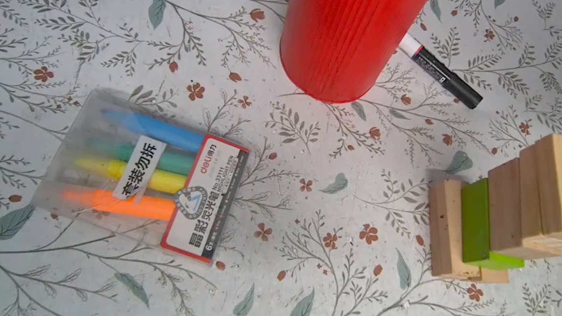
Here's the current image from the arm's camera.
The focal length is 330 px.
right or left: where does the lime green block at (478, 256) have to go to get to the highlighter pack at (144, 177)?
left
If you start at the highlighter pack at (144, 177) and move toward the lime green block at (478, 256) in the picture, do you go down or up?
down
